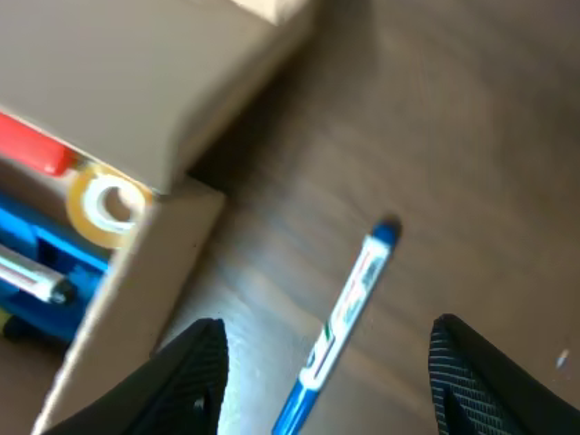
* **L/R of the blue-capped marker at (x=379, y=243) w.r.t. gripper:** right
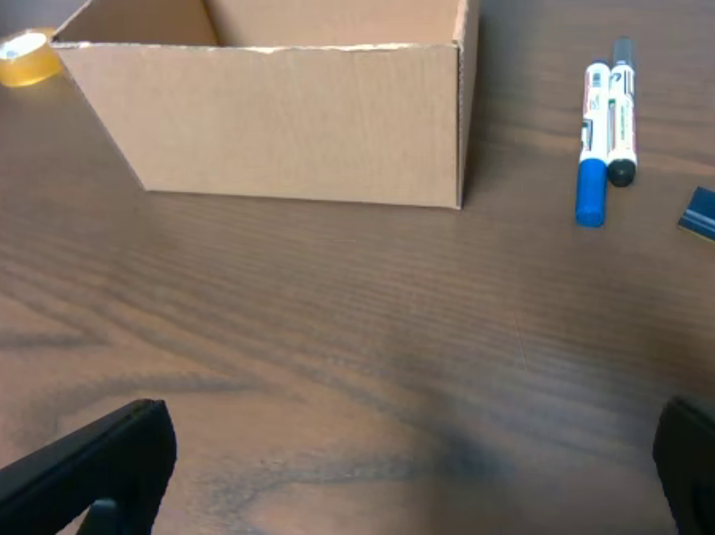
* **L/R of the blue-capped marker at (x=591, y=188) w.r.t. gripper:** right
